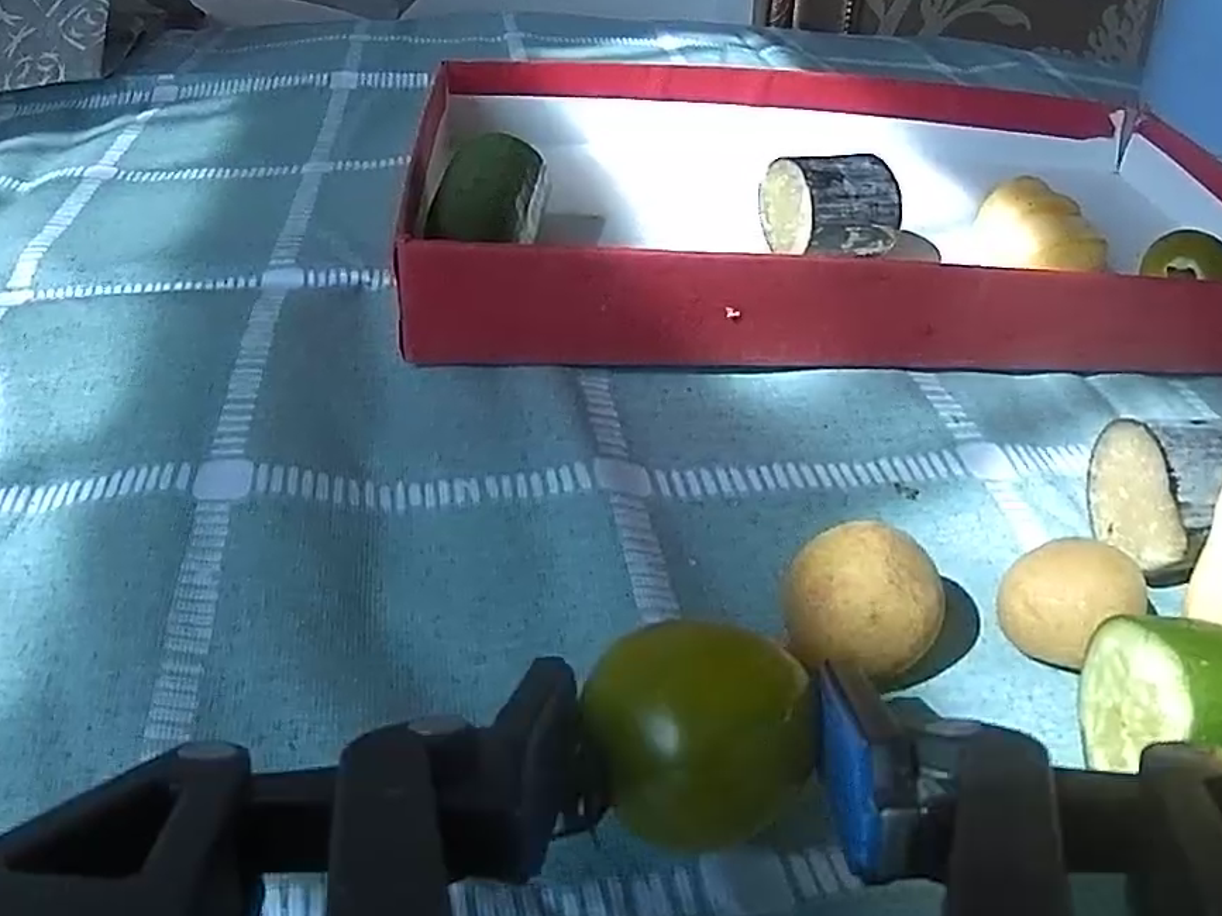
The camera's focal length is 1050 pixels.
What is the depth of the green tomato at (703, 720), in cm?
14.4
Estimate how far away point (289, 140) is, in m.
0.402
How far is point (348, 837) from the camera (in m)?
0.078
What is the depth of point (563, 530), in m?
0.215
